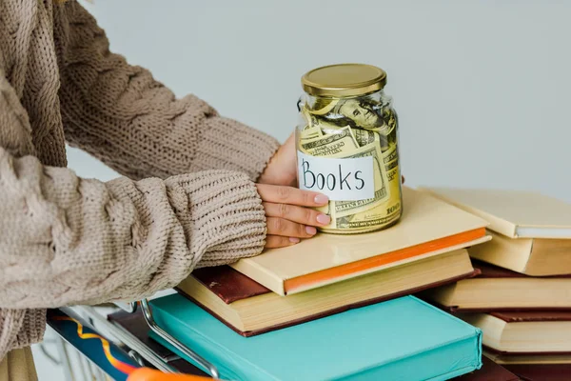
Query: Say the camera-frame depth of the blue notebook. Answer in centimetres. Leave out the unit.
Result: 96.2
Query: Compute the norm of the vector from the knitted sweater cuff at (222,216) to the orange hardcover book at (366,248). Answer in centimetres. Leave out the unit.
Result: 12.0
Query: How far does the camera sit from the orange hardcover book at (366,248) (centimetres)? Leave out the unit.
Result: 102.1
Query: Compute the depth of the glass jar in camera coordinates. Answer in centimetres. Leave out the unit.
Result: 102.6
